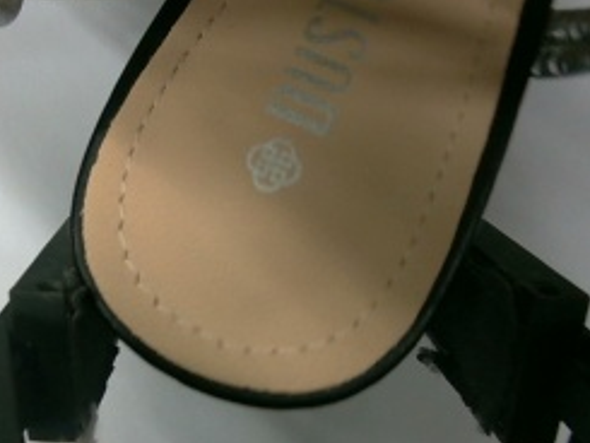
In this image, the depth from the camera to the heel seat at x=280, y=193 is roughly 7.5 centimetres.
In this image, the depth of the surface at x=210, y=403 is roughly 12.7 centimetres.
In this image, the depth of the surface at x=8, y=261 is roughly 12.6 centimetres.
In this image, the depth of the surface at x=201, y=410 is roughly 12.7 centimetres.
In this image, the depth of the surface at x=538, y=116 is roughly 13.7 centimetres.
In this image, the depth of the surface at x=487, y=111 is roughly 8.3 centimetres.
